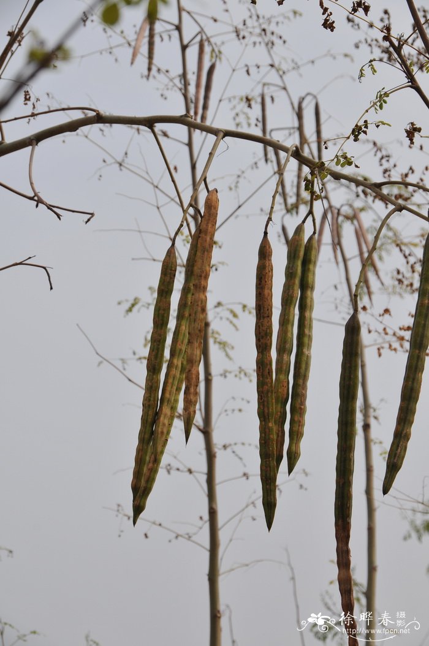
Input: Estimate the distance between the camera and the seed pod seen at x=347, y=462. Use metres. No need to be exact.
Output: around 1.19 metres
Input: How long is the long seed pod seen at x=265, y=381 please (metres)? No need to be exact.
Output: around 0.33 metres
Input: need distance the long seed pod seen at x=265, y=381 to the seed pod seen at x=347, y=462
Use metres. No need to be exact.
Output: around 0.13 metres
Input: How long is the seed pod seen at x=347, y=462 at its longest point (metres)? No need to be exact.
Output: around 0.37 metres
